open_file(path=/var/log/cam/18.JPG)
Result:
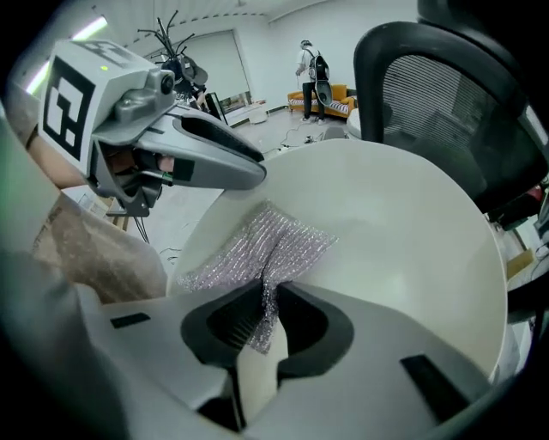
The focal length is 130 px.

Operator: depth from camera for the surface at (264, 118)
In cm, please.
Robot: Approximately 275.5 cm
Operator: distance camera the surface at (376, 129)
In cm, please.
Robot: Approximately 14.3 cm
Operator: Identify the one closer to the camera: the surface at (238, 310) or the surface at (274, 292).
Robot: The surface at (238, 310)
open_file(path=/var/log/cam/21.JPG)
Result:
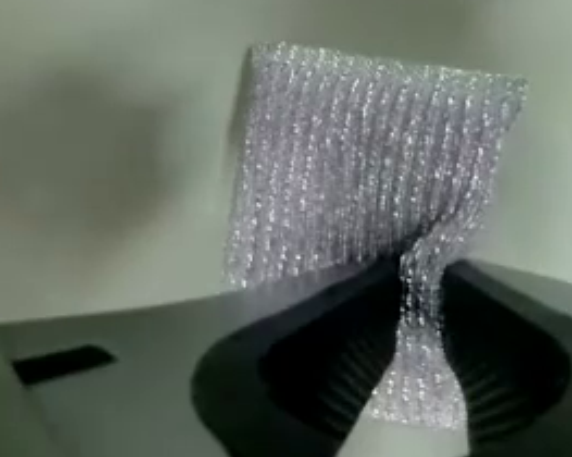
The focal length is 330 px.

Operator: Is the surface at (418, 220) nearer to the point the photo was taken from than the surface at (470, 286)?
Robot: Nope
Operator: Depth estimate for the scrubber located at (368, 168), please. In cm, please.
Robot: Approximately 11.0 cm
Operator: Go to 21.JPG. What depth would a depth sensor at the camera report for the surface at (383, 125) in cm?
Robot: Approximately 10.3 cm
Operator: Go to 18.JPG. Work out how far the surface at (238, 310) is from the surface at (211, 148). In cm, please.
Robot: Approximately 11.5 cm
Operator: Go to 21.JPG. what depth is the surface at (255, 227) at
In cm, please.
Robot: Approximately 13.5 cm
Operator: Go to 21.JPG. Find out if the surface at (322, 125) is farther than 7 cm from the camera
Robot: Yep
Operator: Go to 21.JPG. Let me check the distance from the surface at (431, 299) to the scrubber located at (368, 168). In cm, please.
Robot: Approximately 5.1 cm
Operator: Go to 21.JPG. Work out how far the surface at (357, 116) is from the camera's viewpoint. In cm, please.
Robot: Approximately 10.6 cm
